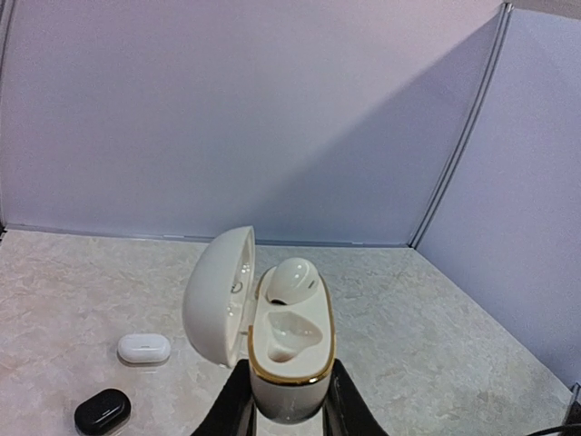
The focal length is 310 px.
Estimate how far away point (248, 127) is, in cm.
57.9
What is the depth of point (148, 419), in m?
0.260
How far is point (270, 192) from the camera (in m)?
0.677
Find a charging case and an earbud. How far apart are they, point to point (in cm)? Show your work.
Charging case: pixel (291, 338), depth: about 7.6 cm
Earbud: pixel (293, 285), depth: about 8.7 cm
Offset in the image plane: about 1.2 cm
Depth offset = 8.7 - 7.6 = 1.1 cm
Total distance = sqrt(offset in the image plane^2 + depth offset^2) = sqrt(1.2^2 + 1.1^2) = 1.6 cm
